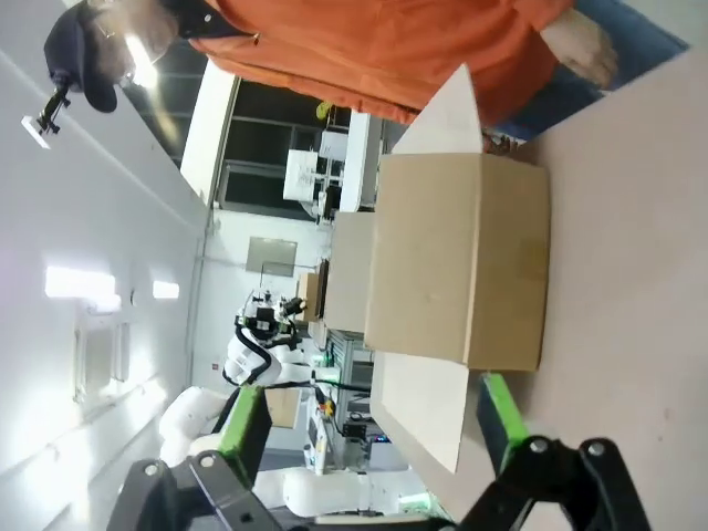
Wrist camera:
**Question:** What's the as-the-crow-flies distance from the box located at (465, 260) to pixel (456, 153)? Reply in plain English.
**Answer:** The segment joining the box located at (465, 260) and pixel (456, 153) has a length of 6.2 in.

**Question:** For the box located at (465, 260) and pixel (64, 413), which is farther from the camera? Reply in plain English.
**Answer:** Of the pair the box located at (465, 260) and pixel (64, 413), the one farther out is pixel (64, 413).

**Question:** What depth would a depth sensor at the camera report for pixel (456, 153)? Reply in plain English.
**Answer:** Pixel (456, 153) appears at a camera distance of 19.7 in.

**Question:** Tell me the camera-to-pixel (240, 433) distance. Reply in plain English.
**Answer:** From the lens, pixel (240, 433) is about 4.4 in away.

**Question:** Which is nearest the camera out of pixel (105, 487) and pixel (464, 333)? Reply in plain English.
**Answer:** Depth-wise, of pixel (105, 487) and pixel (464, 333), the nearer is pixel (464, 333).

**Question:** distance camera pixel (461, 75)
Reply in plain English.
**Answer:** Pixel (461, 75) sits 18.0 in from the camera.

